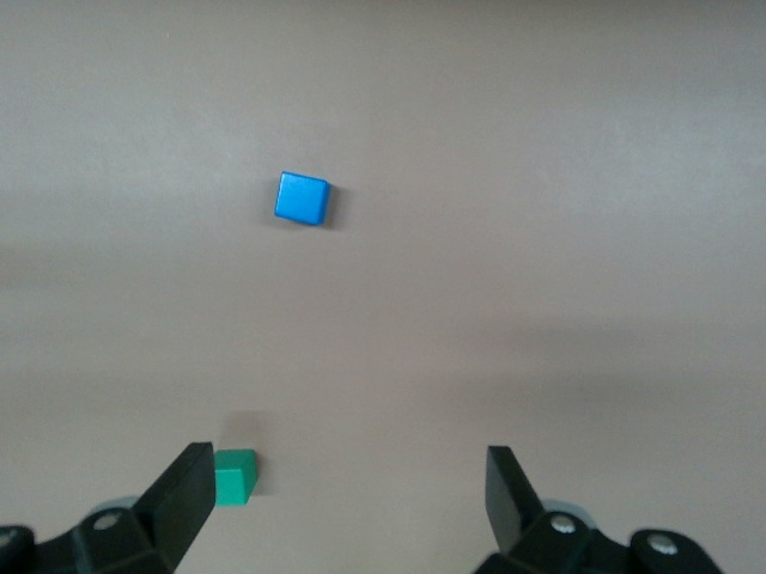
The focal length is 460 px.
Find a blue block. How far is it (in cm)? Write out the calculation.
Location: (302, 197)
Edge pixels: (277, 193), (326, 204)
Apparent size = √((326 - 277)² + (204 - 193)²) = 50 px
Physical size ≈ 5.4 cm
Depth = focal length · physical size / apparent size = 460 · 5.4 / 50 = 49.7 cm
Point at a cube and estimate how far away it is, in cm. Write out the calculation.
Location: (235, 465)
Edge pixels: (235, 450), (235, 505)
Apparent size = 505 - 450 = 55 px
Physical size ≈ 6.5 cm
Depth = focal length · physical size / apparent size = 460 · 6.5 / 55 = 54.4 cm
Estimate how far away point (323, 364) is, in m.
0.585
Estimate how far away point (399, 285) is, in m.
0.571
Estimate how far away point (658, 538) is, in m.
0.095
